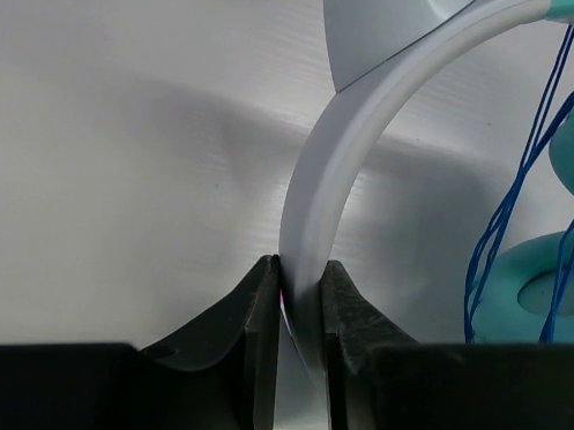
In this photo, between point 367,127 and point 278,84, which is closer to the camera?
point 367,127

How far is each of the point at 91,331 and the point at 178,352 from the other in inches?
5.50

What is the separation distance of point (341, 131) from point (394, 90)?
0.017 metres

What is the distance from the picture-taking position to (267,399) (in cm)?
9.9

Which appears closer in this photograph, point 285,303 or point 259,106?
point 285,303

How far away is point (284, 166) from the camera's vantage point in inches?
8.76

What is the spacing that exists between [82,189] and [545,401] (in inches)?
7.96

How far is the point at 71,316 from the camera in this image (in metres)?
0.195

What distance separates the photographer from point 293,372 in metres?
0.214

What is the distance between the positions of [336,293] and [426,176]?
0.499 feet

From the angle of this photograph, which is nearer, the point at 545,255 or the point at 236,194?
the point at 545,255

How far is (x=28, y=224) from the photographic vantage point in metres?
0.195

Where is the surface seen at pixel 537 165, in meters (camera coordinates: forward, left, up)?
(0.259, -0.150, 0.030)

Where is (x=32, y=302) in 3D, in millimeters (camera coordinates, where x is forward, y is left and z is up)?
(192, 104, -36)

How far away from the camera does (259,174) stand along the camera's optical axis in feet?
0.720

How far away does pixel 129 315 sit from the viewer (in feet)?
0.657

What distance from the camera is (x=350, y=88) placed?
12.8 centimetres

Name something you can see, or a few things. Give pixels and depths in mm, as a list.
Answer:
- white headband (340,155): 116 mm
